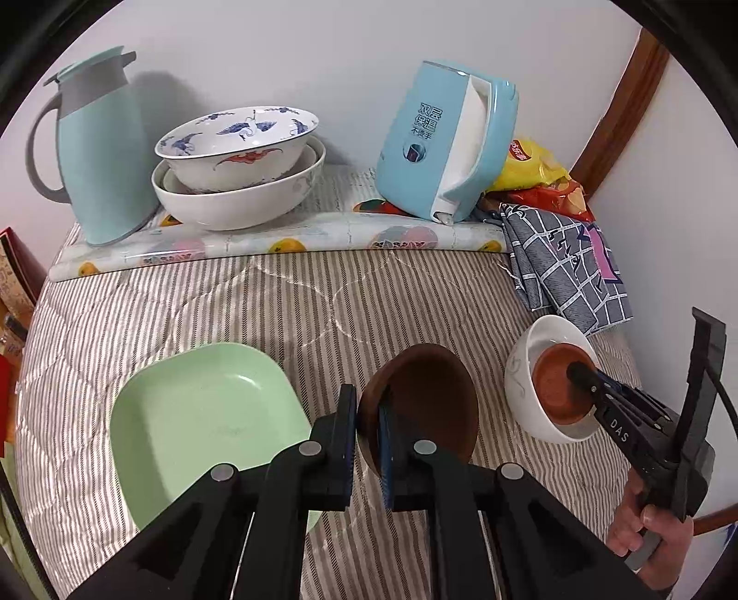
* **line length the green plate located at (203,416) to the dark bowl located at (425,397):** 15.4 centimeters
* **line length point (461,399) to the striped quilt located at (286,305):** 17.3 centimeters
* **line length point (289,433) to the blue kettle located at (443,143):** 30.6 centimeters
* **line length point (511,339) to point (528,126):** 41.3 centimeters
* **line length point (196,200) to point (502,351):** 32.3 centimeters
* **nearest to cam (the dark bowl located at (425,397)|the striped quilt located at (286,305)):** the dark bowl
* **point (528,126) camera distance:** 36.5 centimeters
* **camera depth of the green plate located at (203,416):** 17.3 centimeters
